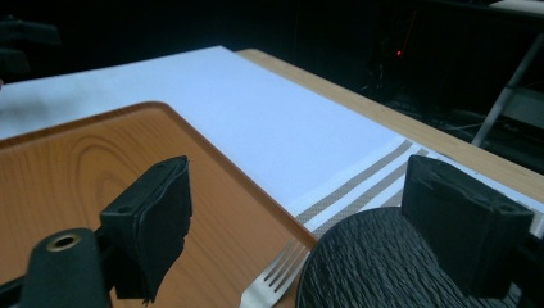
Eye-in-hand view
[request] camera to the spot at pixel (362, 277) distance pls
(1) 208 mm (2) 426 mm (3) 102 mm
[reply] (1)
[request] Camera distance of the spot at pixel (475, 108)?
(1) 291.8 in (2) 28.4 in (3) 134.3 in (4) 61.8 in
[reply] (4)
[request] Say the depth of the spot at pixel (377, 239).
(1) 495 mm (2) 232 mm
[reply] (2)
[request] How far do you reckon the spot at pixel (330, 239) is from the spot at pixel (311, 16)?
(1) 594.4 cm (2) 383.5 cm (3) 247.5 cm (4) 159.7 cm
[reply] (4)
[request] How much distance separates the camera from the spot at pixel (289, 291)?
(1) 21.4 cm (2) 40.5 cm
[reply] (1)
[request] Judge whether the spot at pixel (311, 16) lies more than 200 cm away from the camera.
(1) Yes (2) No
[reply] (2)
